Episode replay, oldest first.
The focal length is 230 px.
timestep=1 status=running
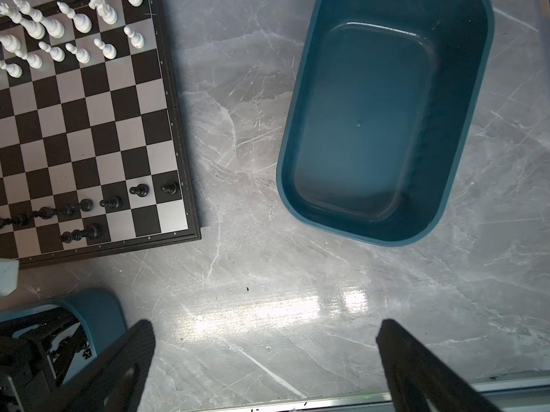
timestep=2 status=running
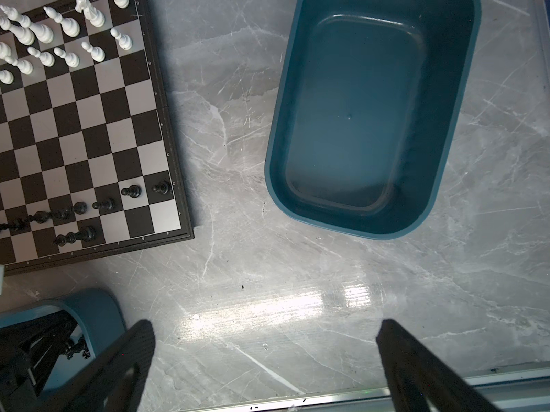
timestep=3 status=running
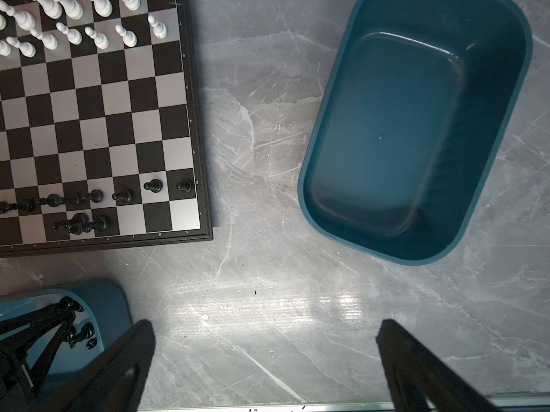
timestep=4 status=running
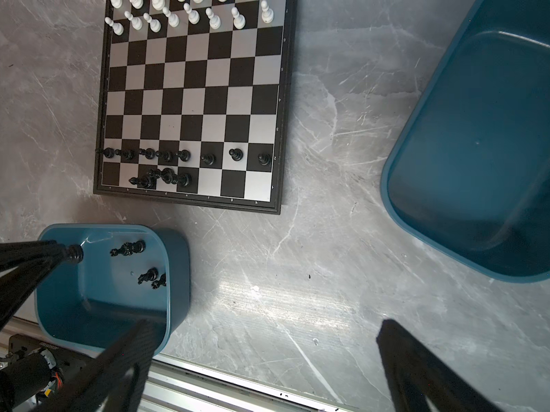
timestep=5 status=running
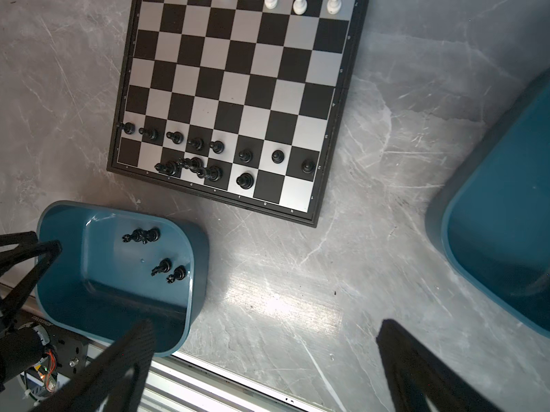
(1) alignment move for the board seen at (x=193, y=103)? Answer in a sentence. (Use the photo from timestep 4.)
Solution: The lateral and vertical move bringing the gripper in line with the board seen at (x=193, y=103) is 10.0 centimetres to the left and 5.3 centimetres up.
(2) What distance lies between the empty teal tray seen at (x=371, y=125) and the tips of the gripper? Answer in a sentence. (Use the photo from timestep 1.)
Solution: The distance separating the empty teal tray seen at (x=371, y=125) from the fingertips is 26.6 centimetres.
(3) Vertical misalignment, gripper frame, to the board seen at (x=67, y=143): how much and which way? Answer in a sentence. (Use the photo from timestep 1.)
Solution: Measured in the wrist cam image, the board seen at (x=67, y=143)'s vertical distance from the end effector's aim line is 1.2 centimetres up.
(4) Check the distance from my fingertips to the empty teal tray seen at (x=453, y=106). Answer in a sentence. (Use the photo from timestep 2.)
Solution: Distance from the claw tips to the empty teal tray seen at (x=453, y=106) is estimated at 24.4 centimetres.
